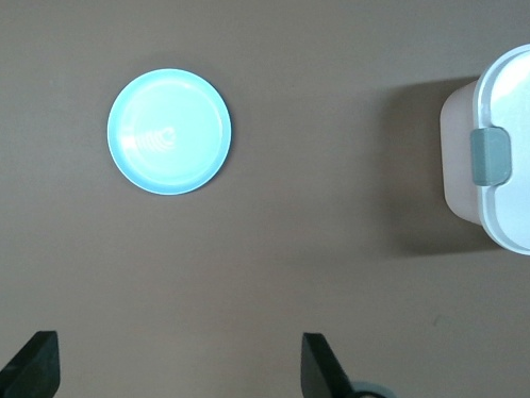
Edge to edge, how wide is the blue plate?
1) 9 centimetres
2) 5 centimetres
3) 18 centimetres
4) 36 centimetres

3

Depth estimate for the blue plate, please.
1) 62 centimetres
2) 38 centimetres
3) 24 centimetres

1

